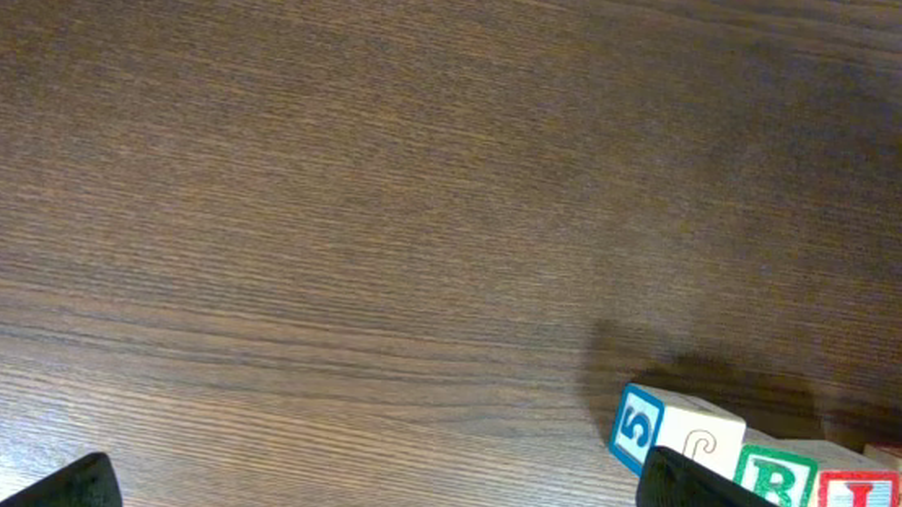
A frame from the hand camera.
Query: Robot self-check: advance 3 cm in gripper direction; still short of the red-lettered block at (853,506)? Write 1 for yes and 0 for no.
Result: 1
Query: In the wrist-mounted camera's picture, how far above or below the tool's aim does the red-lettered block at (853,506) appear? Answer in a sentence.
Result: Nudge it 7.9 cm down.
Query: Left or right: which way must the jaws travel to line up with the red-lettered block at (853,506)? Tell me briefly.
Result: right
